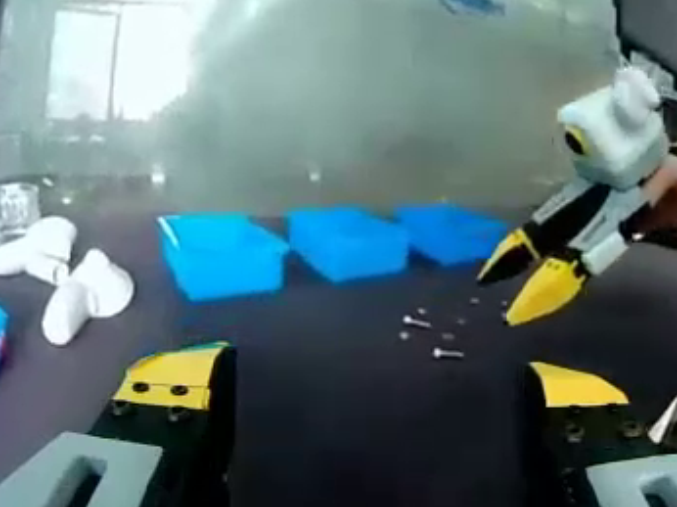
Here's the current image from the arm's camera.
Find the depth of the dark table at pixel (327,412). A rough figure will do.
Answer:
263 mm
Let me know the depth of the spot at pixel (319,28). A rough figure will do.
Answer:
725 mm
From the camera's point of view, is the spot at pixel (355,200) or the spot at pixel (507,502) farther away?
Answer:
the spot at pixel (355,200)
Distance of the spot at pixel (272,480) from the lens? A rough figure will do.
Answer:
201 mm
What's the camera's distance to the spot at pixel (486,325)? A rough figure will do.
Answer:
383 mm
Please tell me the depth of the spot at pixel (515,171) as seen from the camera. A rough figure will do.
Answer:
1075 mm
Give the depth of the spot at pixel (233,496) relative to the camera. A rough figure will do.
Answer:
187 mm
